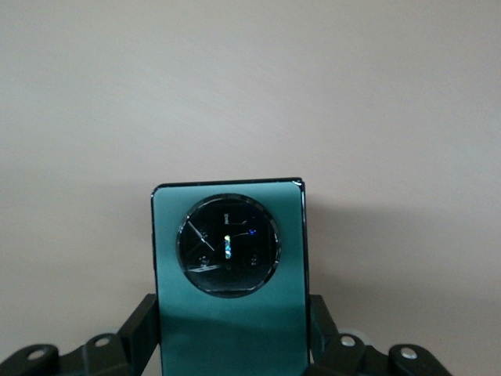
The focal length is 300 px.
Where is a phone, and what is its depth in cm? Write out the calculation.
Position in the image: (230, 254)
Edges: (156, 282), (307, 276)
Apparent span = √((307 - 156)² + (282 - 276)²) = 151 px
Real span ≈ 6.6 cm
Depth = focal length · real span / apparent span = 300 · 6.6 / 151 = 13.1 cm
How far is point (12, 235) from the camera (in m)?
0.218
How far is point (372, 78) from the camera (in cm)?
20.5
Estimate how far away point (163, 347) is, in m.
0.132
